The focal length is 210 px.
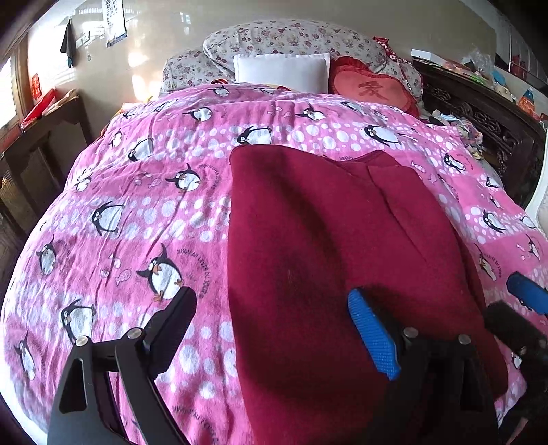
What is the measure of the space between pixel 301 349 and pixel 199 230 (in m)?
0.154

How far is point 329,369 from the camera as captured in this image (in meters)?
0.090

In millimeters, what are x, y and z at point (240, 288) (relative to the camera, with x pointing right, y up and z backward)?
(-19, -34, -120)

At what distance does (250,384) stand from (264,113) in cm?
34.7

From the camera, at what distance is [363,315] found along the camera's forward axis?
0.091 metres

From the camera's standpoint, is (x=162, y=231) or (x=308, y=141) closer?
(x=162, y=231)

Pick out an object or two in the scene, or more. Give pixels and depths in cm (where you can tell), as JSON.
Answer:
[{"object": "wooden side table", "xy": [45, 130]}, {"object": "dark carved headboard-style cabinet", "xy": [486, 120]}, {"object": "red heart cushion", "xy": [372, 87], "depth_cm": 66.2}, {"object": "pink penguin-print quilt", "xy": [144, 205], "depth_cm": 22.5}, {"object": "dark red knitted garment", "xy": [325, 246], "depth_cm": 13.2}, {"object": "white pillow", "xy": [283, 73], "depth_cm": 65.1}]

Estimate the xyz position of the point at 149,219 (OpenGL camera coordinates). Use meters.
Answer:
(-0.143, 0.013, -0.215)

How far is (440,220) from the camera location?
120 millimetres

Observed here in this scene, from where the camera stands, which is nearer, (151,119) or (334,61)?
(151,119)

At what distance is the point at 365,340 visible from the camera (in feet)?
0.279

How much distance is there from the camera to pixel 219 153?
0.926 feet

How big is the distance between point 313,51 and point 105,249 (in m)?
1.030

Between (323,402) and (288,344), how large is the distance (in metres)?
0.039

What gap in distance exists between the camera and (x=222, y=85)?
0.395 metres

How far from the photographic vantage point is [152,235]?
0.662 feet

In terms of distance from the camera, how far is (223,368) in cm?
12.4

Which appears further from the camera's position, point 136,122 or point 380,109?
point 380,109
